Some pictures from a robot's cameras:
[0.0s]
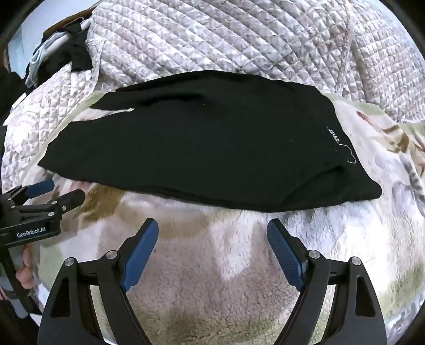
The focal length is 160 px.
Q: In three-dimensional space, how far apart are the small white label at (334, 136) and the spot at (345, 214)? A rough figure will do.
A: 12 cm
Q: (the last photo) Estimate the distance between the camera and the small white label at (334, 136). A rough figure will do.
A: 18 cm
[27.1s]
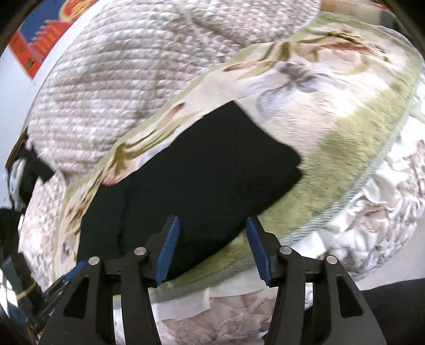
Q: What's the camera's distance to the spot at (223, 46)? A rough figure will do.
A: 40 cm
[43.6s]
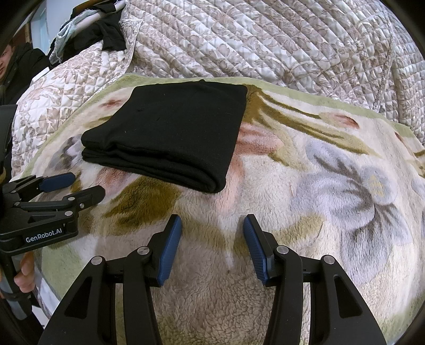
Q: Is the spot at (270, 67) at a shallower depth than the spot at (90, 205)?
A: no
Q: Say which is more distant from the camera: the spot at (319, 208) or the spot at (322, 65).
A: the spot at (322, 65)
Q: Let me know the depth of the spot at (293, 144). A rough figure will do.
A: 18 cm
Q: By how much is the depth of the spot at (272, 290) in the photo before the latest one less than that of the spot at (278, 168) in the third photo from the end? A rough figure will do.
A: 4 cm
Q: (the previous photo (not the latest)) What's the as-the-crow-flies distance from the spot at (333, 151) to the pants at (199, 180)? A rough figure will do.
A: 14 cm
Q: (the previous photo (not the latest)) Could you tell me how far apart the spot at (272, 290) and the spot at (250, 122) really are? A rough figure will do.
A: 18 cm
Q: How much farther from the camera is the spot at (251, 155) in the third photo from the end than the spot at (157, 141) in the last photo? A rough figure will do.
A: 3 cm
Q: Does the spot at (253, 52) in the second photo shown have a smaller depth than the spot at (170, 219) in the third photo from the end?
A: no
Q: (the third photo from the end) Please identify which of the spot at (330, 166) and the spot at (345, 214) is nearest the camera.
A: the spot at (345, 214)
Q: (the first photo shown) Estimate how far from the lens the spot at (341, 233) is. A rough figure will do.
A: 11 cm
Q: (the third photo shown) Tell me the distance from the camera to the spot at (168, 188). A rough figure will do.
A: 14 cm
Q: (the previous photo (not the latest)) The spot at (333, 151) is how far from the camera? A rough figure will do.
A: 12 cm
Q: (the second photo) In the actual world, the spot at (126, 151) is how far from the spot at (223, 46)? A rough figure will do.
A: 45 cm
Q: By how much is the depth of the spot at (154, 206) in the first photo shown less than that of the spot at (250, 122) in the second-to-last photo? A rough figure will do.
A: 3 cm
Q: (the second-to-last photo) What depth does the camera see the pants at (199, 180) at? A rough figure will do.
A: 17 cm
